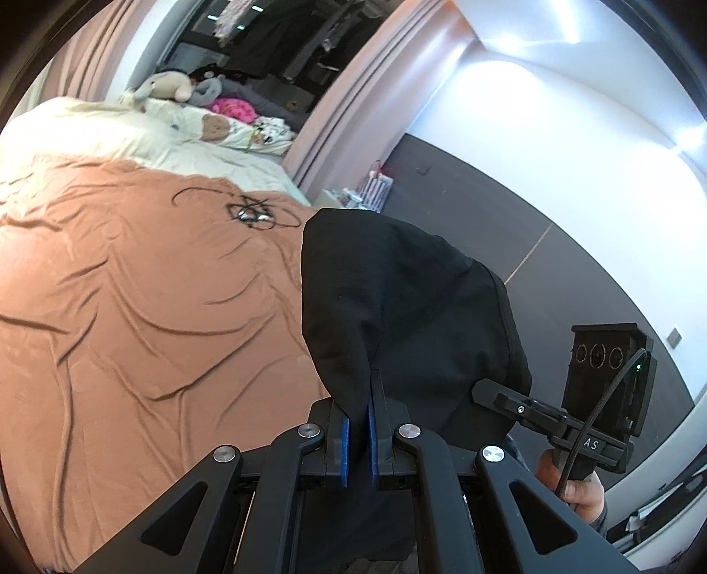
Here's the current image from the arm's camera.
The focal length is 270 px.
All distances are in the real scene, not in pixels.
Operator: The spot at column 479, row 179 from the spot at column 378, row 479, distance?
Robot: 1.71m.
Operator: Which one is less deep in the scene, the spot at column 378, row 479 or the spot at column 395, row 117?
Robot: The spot at column 378, row 479.
Operator: How far does the spot at column 429, row 81 lie from the point of view of this shot?
Robot: 1.39m.
Operator: Which of the spot at column 479, row 179 and the spot at column 202, row 126 is at the front, depth-wise?
Robot: The spot at column 202, row 126.
Operator: Would you say the spot at column 280, row 276 lies more than 0.3m from where the camera is? Reply YES or NO.
Robot: YES.
